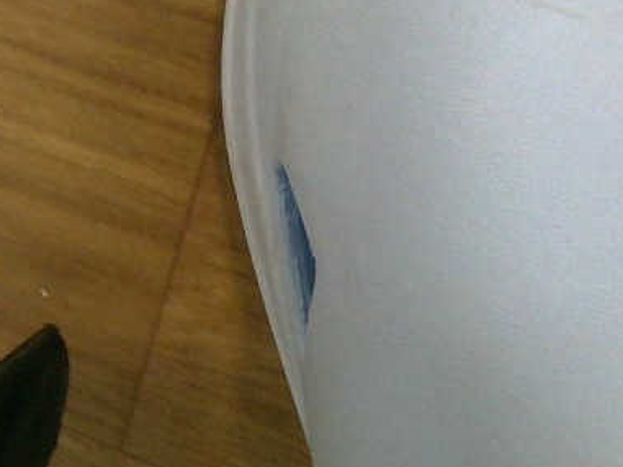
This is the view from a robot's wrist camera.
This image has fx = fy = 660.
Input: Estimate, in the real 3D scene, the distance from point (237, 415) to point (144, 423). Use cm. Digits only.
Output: 2.2
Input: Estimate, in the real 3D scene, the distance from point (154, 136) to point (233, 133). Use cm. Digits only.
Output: 1.8
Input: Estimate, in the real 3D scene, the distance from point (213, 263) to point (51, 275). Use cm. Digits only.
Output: 3.7
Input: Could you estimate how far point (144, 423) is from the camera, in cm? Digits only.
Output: 14.5
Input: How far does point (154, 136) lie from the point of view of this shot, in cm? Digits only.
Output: 13.3
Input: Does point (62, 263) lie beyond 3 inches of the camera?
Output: Yes
